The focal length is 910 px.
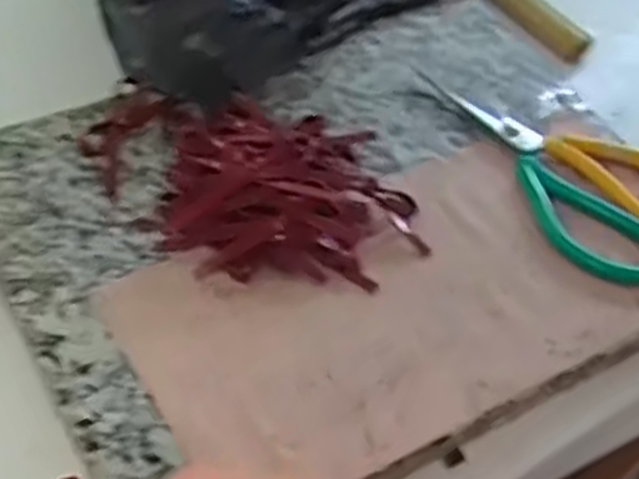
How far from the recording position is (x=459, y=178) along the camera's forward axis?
1.743 feet

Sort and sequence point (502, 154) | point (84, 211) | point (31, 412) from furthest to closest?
point (502, 154)
point (84, 211)
point (31, 412)

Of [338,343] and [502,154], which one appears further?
[502,154]

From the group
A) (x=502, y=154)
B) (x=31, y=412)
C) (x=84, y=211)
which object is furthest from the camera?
(x=502, y=154)

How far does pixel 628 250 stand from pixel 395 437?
0.188 m

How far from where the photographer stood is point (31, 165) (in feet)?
1.635

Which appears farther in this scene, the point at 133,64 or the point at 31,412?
the point at 133,64

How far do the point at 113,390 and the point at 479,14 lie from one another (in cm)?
37.9

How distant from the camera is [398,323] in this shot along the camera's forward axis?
18.06 inches

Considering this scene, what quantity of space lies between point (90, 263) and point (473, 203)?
8.50 inches

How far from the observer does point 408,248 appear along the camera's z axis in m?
0.491

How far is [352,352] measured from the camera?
44.7 centimetres

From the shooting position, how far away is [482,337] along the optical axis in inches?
18.15

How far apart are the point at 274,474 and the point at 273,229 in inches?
4.89

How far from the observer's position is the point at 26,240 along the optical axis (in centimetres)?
46.5

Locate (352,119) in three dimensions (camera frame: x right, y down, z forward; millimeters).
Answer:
(20, -73, 559)

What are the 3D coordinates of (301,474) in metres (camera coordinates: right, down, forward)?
(-0.008, 0.105, 0.400)

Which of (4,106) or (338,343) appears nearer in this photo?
(338,343)

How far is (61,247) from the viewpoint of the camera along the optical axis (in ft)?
1.528

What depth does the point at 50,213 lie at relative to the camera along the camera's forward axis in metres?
0.478

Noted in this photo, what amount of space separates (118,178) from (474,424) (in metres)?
0.235

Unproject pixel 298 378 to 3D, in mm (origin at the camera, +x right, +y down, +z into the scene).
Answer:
(-10, 66, 430)

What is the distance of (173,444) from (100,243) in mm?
123
